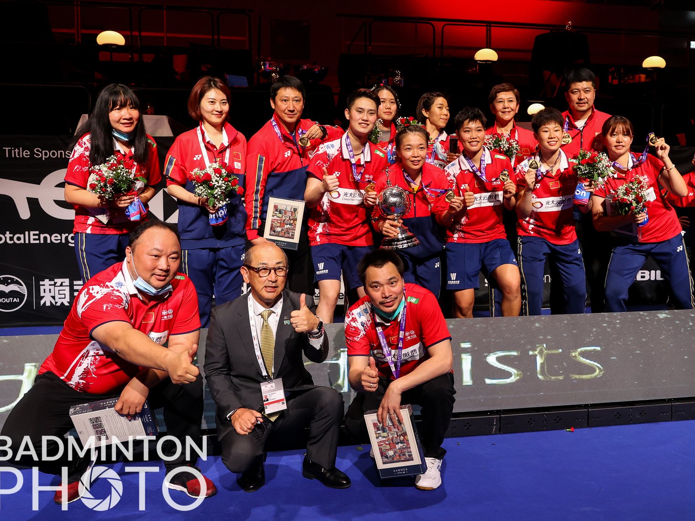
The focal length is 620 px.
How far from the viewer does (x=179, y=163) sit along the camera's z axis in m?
4.19

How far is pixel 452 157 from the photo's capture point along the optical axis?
4.83 meters

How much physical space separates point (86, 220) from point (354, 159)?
5.92ft

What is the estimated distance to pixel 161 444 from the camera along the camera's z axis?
10.3 feet

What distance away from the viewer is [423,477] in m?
3.07

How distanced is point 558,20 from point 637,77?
5.26 metres

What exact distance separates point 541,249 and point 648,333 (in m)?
1.11

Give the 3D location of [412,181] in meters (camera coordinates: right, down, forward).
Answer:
(0.45, -0.56, 4.37)

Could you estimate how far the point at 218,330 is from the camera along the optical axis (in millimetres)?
3172

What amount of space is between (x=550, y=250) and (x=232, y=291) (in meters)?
2.45

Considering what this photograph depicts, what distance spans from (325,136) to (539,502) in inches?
114

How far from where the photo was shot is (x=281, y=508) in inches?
114

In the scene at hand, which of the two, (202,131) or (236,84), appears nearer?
(202,131)

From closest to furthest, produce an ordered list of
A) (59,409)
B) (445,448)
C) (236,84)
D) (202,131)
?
(59,409)
(445,448)
(202,131)
(236,84)

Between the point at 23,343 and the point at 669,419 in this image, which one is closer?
the point at 23,343

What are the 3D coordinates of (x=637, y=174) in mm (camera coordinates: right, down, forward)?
(2274, -675, 4859)

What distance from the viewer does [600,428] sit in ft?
12.7

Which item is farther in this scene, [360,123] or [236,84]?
[236,84]

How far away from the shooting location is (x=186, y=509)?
287cm

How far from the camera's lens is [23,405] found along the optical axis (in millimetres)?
2934

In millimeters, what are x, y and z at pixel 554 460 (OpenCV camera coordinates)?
(1131, 1096, 3392)

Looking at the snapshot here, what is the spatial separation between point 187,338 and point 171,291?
0.25 metres

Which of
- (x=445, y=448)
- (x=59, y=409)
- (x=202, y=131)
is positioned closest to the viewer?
(x=59, y=409)
